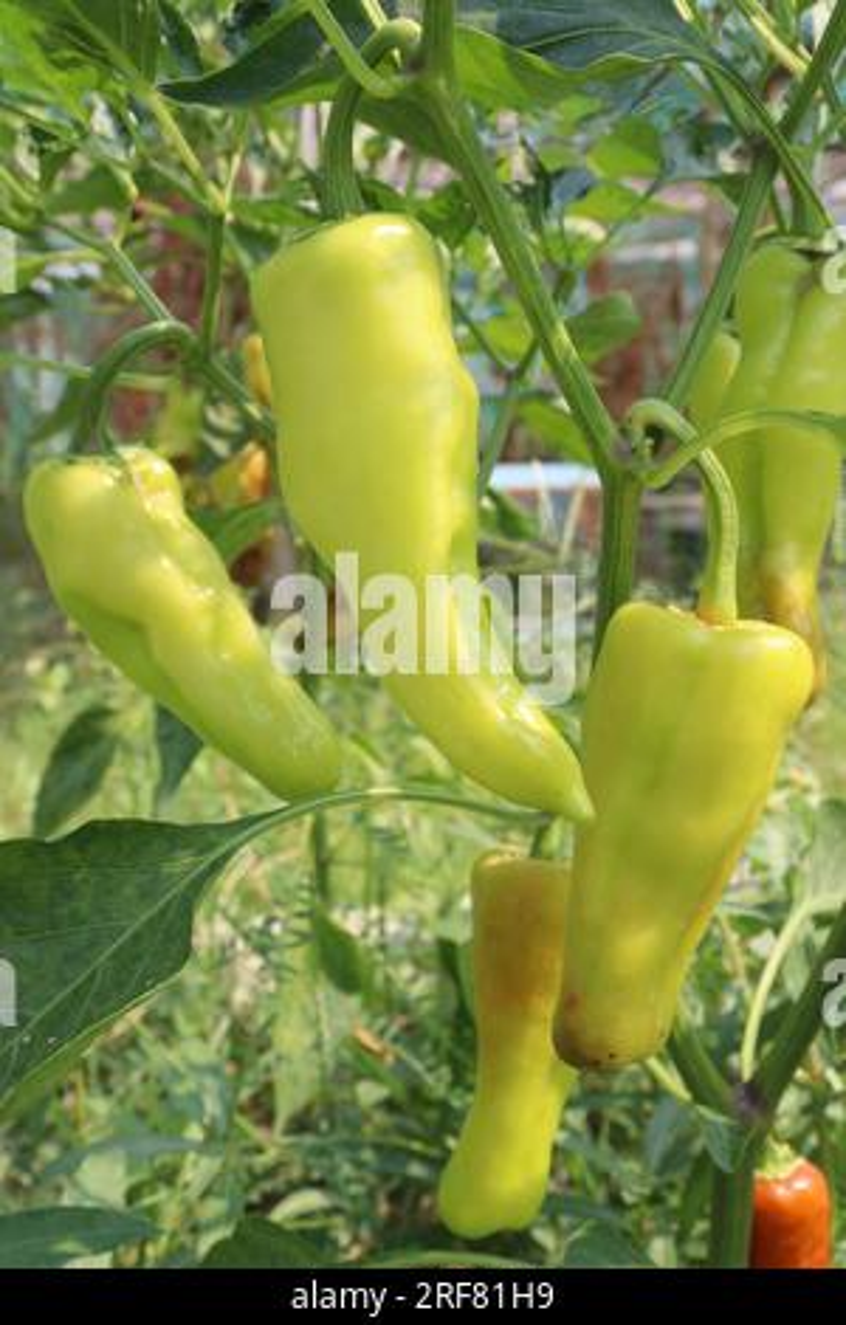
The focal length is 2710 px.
When you look at this picture and think about how far things are from the camera, which would you say is nearer, the ripening pepper at (x=401, y=480) or the green leaf at (x=74, y=768)? Tell me briefly. Closer: the ripening pepper
Distance of the plant stem at (x=523, y=269) relative to the ripening pepper at (x=401, y=480)? I need it in centimetres. Tell me briefly. roughly 4.8 centimeters
Quick sanity check: the thick green stalk at (x=345, y=119) more than 30 centimeters out from the camera? Reply YES or NO. YES
Next, the distance between the pepper stem at (x=714, y=503) and the point at (x=607, y=869). I need it in centimetres. Tell me briefly. Around 7.3 centimeters.
Depth to the pepper stem at (x=714, y=503), please. I need it in centimetres. Tell me briefly. Maybe 51.7 centimeters.
How much distance separates the camera from the plant stem at (x=523, y=269)? I need it in centimetres. Answer in a sentence. It's roughly 50.7 centimeters from the lens.
